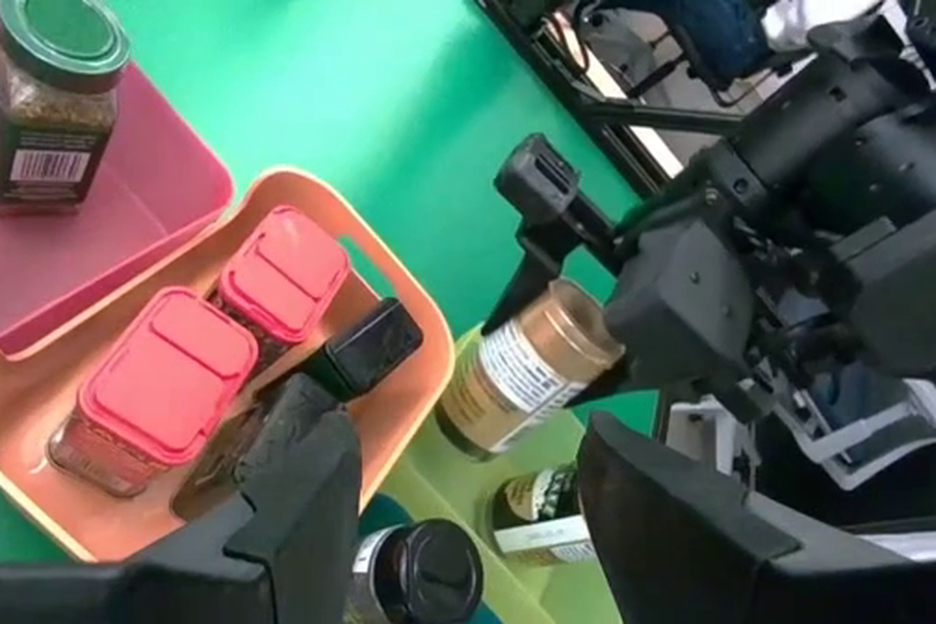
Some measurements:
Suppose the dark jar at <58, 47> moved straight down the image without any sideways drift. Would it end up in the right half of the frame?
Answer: no
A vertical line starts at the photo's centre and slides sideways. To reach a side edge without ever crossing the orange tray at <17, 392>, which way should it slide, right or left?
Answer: right
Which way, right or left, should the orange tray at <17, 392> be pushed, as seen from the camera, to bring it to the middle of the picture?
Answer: right
